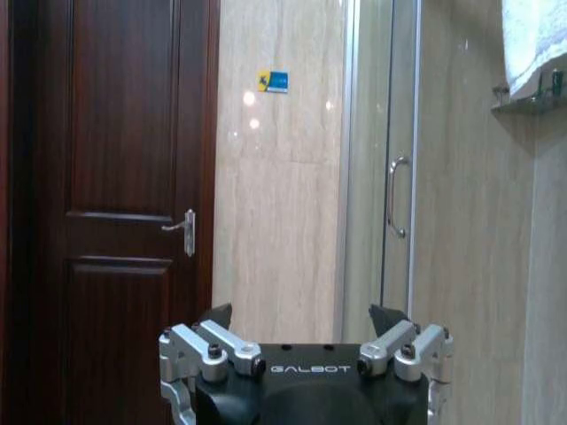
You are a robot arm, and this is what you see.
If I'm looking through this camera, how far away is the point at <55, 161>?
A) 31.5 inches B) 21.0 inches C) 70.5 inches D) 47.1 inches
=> D) 47.1 inches
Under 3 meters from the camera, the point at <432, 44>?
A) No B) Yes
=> B) Yes
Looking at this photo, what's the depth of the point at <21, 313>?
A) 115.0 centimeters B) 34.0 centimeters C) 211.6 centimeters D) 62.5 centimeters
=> A) 115.0 centimeters
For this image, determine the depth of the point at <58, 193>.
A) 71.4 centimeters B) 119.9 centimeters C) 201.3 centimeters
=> B) 119.9 centimeters
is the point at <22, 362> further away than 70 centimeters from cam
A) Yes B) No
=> A) Yes
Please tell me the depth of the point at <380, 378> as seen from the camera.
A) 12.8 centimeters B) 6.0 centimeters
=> A) 12.8 centimeters
